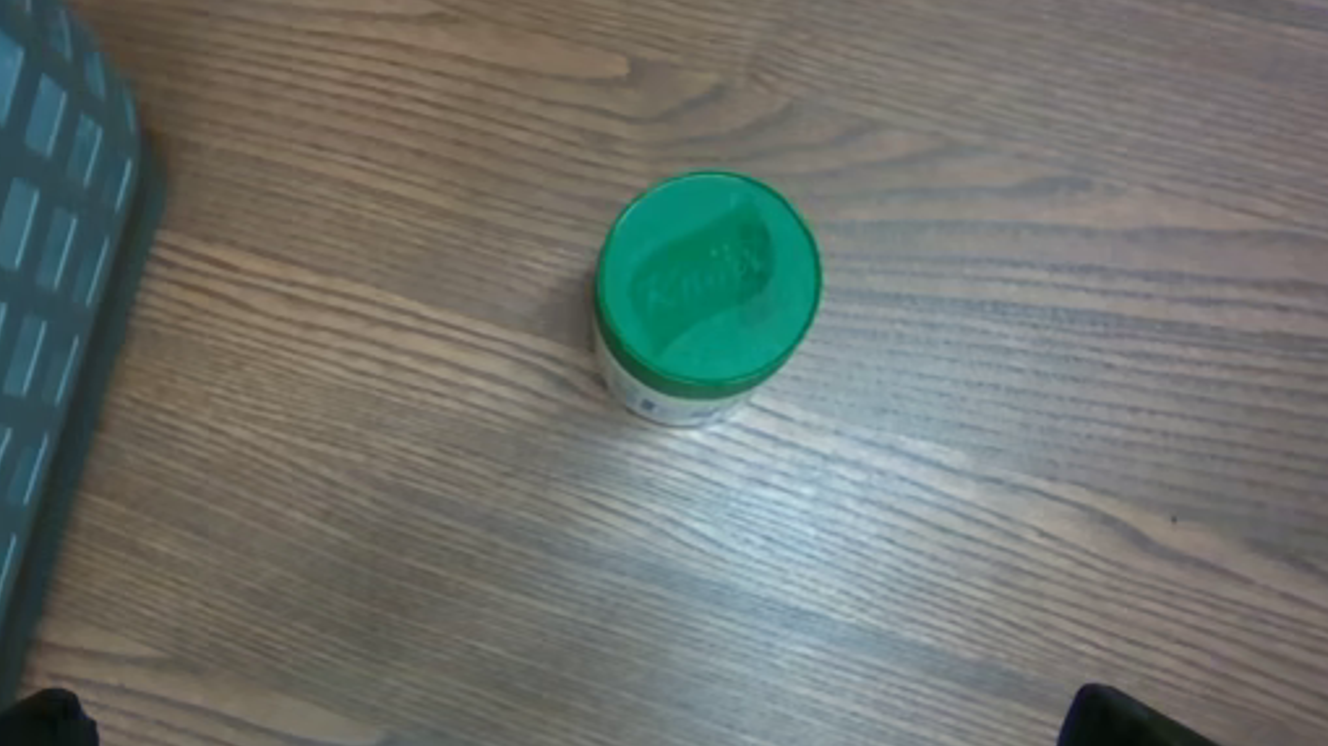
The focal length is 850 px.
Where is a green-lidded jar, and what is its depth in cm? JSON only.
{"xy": [708, 280], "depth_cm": 24.4}
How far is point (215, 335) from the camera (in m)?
0.34
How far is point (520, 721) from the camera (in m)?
0.32
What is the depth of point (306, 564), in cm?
32.9
